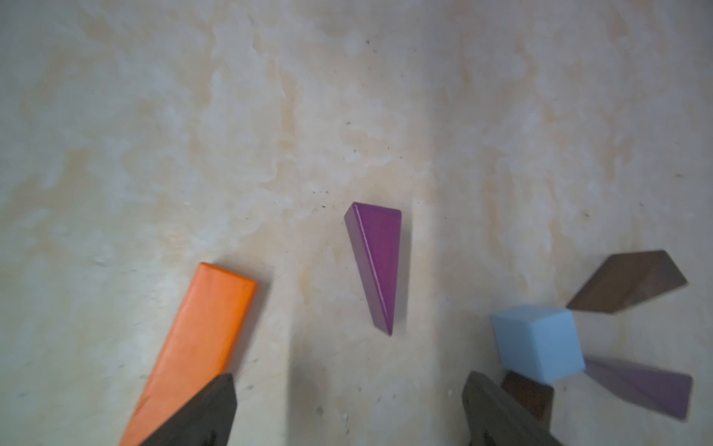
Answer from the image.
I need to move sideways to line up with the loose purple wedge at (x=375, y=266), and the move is 1 centimetre to the right.
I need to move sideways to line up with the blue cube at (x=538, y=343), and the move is 10 centimetres to the right.
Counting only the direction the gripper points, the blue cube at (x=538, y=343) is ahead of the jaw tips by 3 centimetres.
